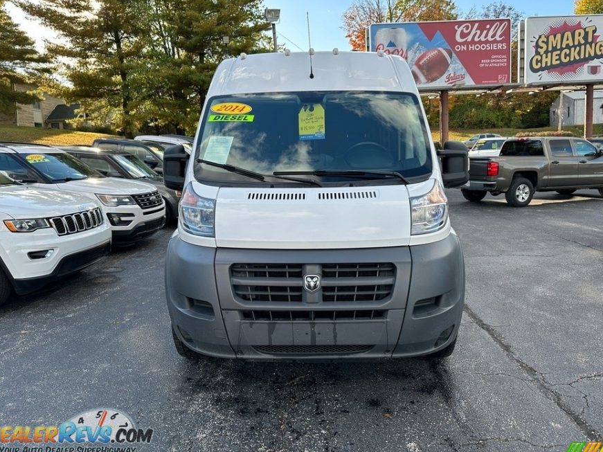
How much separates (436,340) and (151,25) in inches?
999

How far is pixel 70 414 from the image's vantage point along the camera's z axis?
9.39ft

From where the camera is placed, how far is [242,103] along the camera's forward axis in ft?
11.4

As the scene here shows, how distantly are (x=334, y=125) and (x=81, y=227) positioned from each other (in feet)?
11.7

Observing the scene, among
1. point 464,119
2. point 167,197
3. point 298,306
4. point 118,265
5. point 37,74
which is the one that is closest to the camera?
point 298,306

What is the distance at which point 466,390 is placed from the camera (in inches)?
119

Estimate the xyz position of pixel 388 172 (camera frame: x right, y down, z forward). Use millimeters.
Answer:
(611, -376, 2957)

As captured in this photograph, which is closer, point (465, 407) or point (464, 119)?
point (465, 407)

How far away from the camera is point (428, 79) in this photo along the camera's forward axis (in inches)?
839

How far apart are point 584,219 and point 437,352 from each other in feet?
28.5

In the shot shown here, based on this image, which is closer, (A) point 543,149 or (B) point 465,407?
(B) point 465,407

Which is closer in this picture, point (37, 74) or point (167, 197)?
point (167, 197)

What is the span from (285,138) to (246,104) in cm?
51

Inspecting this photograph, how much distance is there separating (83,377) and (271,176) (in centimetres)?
216

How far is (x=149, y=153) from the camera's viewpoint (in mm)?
11762

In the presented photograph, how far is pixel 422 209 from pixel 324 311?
0.92 m

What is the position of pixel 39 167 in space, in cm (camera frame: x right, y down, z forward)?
(-421, -95, 680)

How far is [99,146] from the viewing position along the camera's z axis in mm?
12016

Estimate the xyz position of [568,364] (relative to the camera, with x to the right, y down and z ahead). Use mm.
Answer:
(2149, 1113, 3367)

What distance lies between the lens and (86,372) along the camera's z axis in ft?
11.1

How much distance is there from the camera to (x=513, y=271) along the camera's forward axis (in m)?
5.92

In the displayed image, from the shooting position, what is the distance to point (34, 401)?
300 centimetres

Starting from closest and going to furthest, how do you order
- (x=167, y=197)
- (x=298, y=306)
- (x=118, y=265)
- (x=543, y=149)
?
(x=298, y=306) < (x=118, y=265) < (x=167, y=197) < (x=543, y=149)
